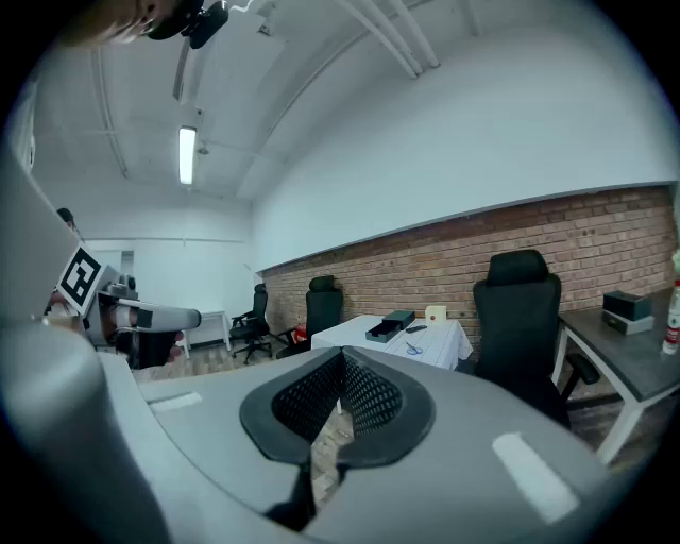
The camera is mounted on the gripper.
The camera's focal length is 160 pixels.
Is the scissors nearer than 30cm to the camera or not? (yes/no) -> no
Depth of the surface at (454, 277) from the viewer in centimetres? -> approximately 94cm
